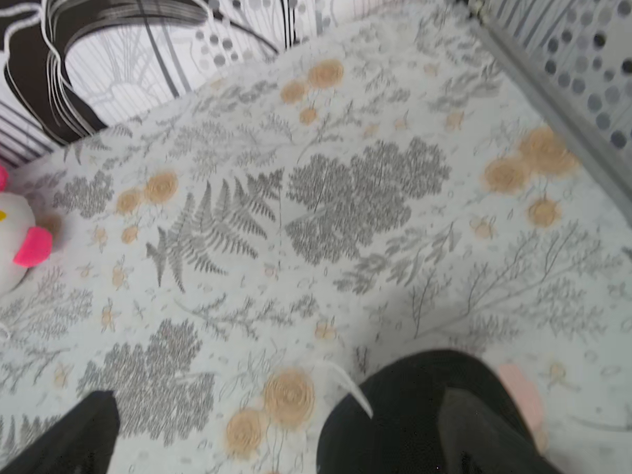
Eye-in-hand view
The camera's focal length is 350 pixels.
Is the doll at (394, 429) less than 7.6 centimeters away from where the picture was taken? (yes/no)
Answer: no
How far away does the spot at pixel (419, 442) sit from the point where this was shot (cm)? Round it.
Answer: 17 centimeters
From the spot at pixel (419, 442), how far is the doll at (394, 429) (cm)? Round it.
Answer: 1 centimeter
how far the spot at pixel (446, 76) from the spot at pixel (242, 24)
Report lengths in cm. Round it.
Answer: 22 centimeters
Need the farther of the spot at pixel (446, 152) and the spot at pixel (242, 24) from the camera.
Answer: the spot at pixel (242, 24)
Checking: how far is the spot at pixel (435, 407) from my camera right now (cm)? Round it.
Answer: 18 centimeters
